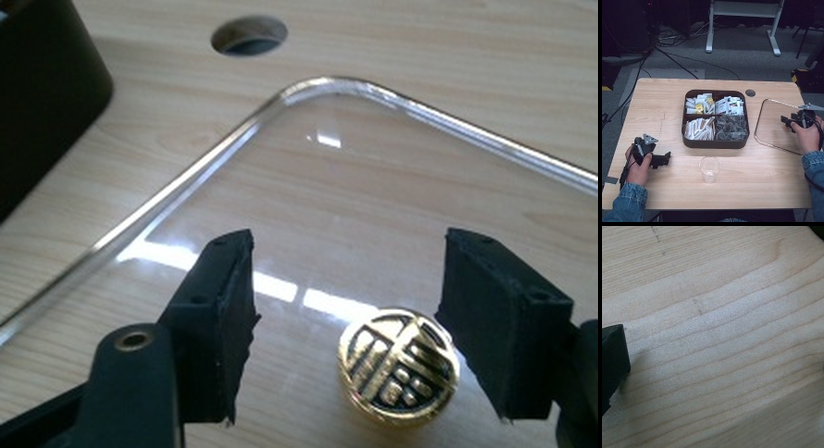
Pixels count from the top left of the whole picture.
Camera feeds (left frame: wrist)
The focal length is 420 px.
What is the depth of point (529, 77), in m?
0.229
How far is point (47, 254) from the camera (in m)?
0.180
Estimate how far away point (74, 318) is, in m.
0.161
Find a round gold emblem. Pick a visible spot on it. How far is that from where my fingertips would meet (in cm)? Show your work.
Where the fingertips would meet: at (346, 254), depth ~ 11.2 cm
Round gold emblem: at (399, 364), depth ~ 12.8 cm
Ahead = object depth - fingertip depth = 12.8 - 11.2 = 1.6 cm
Right of the fingertips ~ 1.8 cm
Down from the fingertips ~ 3.5 cm
Distance = sqrt(ahead**2 + right**2 + down**2) = sqrt(1.6**2 + 1.8**2 + 3.5**2) = 4.2 cm
